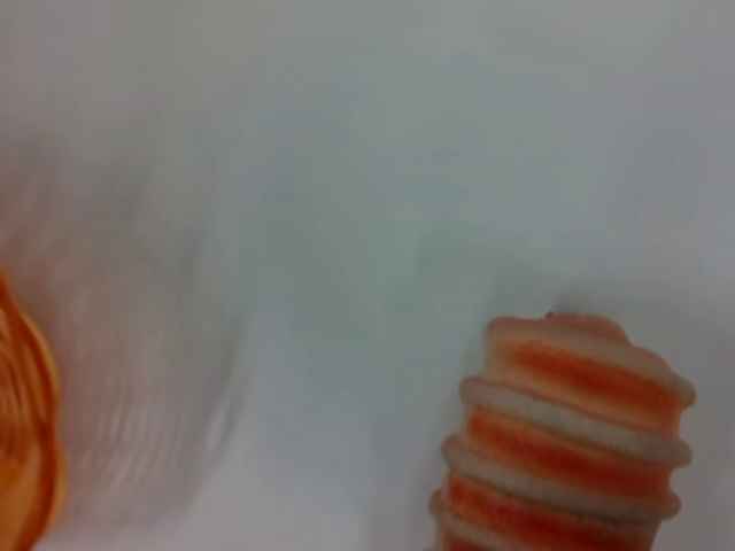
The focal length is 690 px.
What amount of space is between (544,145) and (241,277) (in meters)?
0.110

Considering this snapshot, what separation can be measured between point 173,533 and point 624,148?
0.194 metres

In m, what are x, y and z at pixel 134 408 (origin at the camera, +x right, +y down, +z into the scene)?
(-0.081, 0.044, 0.235)

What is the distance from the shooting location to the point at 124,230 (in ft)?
0.790

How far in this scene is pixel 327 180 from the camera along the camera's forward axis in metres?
0.235

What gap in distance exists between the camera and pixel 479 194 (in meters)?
0.231

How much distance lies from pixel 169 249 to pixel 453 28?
4.82 inches

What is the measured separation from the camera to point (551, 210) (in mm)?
229

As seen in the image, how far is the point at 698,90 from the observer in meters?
0.228

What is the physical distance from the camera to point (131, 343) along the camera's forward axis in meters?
0.237

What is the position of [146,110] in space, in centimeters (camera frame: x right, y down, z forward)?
(-7.9, -5.8, 24.3)

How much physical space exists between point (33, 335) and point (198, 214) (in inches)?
2.61

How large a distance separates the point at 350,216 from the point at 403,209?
0.018 m

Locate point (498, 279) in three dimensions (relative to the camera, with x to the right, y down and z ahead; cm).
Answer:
(4.1, 0.1, 22.8)

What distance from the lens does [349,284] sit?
9.14 inches

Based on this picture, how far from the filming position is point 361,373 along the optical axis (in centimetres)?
22.9

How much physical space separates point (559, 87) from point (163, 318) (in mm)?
154

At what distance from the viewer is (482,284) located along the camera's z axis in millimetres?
228
